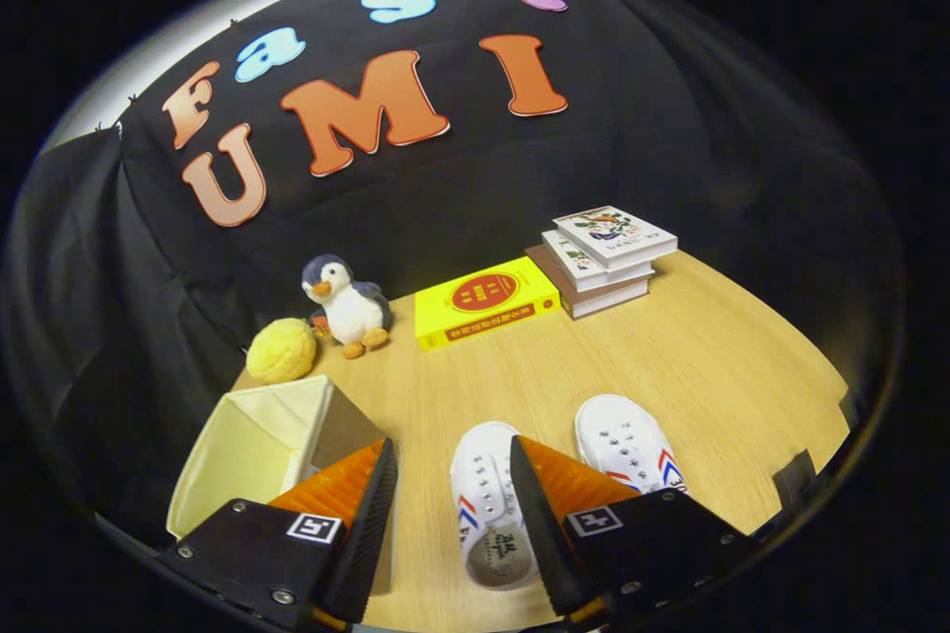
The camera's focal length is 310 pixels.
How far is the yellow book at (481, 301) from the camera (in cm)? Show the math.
True size ~ 26.3 cm
Opposite edges: (414, 323), (548, 280)
Size in pixels = sqrt((548 - 414)**2 + (323 - 280)**2) = 141 px
Depth = focal length * true size / size in pixels = 310 * 26.3 / 141 = 57.8 cm
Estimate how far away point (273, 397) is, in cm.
31.8
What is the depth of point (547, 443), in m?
0.321
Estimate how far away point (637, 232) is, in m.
0.489
